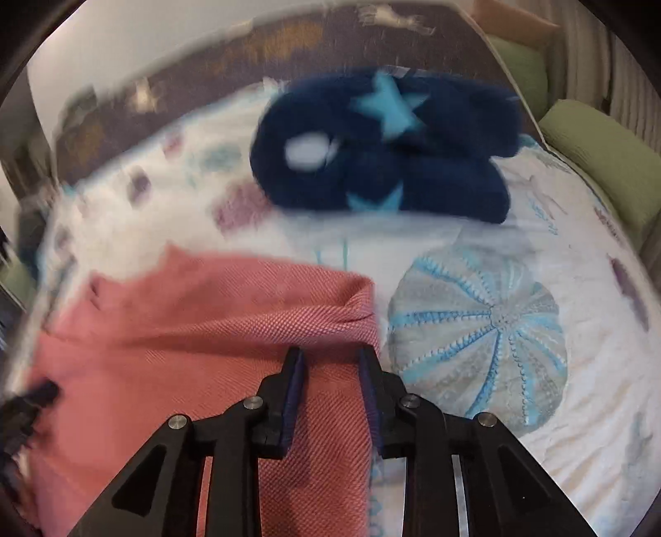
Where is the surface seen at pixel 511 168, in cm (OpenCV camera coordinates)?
(23.6, -16.1, 24.7)

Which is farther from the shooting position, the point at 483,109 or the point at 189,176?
the point at 189,176

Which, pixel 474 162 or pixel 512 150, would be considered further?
pixel 474 162

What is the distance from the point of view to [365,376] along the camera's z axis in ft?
0.302

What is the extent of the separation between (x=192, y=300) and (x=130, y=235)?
230 mm

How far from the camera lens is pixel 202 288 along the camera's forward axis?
14.0 cm

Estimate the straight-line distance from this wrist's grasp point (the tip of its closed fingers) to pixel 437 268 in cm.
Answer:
7.6

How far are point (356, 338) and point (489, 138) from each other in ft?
0.459

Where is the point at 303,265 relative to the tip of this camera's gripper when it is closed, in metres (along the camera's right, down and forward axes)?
(-0.016, -0.050, 0.005)

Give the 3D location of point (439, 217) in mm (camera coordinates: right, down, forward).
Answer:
(73, -50, 159)

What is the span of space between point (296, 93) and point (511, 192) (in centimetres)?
21.4

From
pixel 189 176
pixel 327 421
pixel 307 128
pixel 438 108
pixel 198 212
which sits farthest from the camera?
pixel 189 176

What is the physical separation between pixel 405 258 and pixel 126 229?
1.224 ft

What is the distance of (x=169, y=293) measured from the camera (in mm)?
146

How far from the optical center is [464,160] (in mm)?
141

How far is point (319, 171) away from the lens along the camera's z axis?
0.155 m

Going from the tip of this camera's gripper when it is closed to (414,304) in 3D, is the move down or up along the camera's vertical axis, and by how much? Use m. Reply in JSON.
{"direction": "up", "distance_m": 0.030}

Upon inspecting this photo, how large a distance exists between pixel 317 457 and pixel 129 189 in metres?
0.775

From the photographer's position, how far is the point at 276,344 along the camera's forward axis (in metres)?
0.108

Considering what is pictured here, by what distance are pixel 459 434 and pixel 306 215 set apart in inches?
6.51

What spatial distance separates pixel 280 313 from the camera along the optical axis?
0.110m

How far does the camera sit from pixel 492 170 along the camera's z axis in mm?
143

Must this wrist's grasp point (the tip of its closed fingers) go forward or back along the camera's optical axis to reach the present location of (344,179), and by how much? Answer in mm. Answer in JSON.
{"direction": "forward", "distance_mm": 26}

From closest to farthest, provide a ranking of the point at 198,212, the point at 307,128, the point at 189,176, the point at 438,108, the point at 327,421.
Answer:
the point at 327,421, the point at 438,108, the point at 307,128, the point at 198,212, the point at 189,176

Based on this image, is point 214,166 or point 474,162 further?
point 214,166

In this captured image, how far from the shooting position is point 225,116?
483mm

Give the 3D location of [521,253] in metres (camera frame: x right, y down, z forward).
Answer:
(0.125, -0.025, 0.135)
